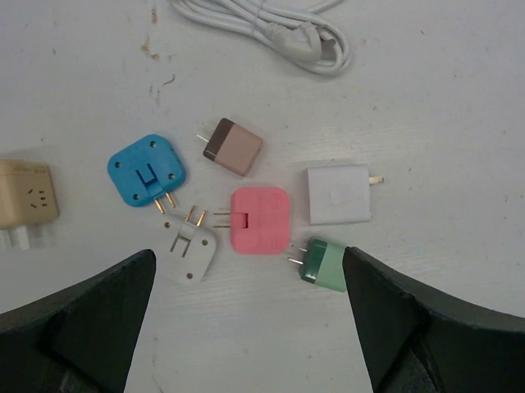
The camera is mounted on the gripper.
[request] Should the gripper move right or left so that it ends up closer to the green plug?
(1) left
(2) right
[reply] 2
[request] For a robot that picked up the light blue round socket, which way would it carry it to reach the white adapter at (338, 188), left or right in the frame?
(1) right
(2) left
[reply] 1
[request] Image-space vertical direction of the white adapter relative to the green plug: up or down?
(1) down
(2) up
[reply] 2
